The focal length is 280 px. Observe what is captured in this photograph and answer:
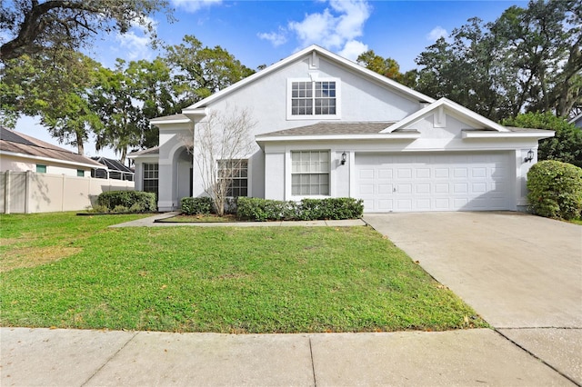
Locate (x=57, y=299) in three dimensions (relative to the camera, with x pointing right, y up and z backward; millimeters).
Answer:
(-3292, -1495, -3918)

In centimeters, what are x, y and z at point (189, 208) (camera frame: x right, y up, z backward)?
(-418, -62, -1144)

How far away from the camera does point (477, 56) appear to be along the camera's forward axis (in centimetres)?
2317

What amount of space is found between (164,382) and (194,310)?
1.20m

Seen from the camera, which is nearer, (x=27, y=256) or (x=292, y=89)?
(x=27, y=256)

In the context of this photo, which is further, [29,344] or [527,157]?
[527,157]

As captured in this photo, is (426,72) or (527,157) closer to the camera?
(527,157)

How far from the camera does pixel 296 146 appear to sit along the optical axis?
11.0m

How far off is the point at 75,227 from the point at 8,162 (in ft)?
40.0

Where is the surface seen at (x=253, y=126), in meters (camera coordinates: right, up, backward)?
(-1.72, 3.04, -12.63)

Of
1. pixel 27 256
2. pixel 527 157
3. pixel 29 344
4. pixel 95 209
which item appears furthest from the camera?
pixel 95 209

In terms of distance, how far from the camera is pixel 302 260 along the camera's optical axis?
5340mm

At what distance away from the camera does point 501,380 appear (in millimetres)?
2395

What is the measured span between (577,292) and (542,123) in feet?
46.2

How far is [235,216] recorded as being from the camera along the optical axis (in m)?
11.0

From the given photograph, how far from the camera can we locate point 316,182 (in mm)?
11094

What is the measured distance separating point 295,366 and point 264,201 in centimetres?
760

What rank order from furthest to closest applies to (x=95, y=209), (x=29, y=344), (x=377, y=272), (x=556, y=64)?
(x=556, y=64), (x=95, y=209), (x=377, y=272), (x=29, y=344)

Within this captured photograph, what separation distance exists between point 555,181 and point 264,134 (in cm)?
1035

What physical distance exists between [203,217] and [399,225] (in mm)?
7107

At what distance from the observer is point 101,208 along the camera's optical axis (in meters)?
13.2

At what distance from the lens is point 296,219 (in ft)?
32.5

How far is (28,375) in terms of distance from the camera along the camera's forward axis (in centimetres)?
251
